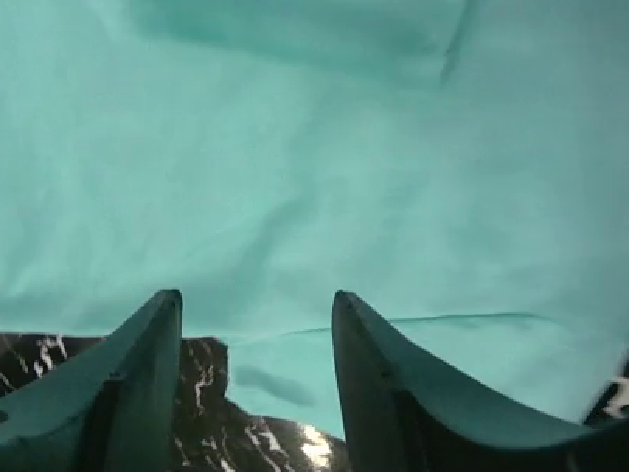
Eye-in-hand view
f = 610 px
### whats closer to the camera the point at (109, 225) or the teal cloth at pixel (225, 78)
The teal cloth at pixel (225, 78)

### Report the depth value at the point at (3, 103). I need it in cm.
28.5 centimeters

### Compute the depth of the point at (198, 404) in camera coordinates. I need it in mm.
371 millimeters

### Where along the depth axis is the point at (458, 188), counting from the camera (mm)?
228 millimeters

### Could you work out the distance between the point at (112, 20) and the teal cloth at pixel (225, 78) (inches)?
2.1 inches

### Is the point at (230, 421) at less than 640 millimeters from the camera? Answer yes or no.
Yes

